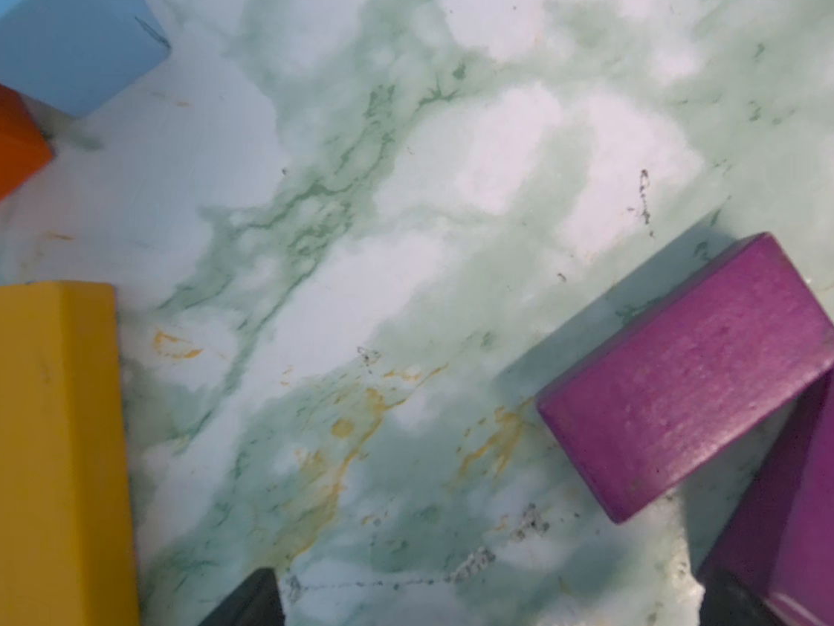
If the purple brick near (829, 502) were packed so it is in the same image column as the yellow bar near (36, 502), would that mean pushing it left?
yes
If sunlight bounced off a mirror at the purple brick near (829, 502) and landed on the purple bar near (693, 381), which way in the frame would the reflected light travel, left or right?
left
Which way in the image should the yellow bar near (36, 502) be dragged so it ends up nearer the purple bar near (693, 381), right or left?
right
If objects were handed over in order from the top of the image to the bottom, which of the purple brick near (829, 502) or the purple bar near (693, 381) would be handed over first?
the purple bar
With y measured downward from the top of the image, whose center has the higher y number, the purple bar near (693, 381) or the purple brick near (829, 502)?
the purple brick
